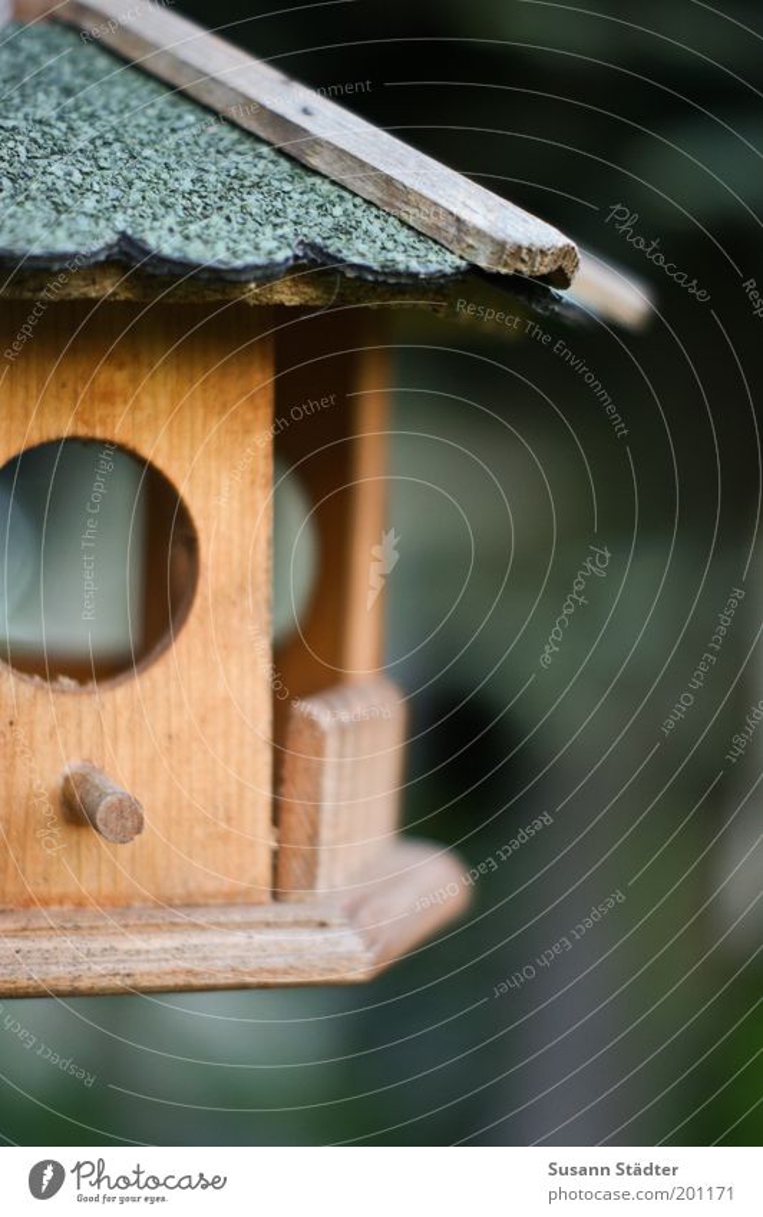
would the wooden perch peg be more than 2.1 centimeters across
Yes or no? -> no
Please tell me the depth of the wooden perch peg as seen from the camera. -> In this image, the depth of the wooden perch peg is roughly 54.4 centimeters.
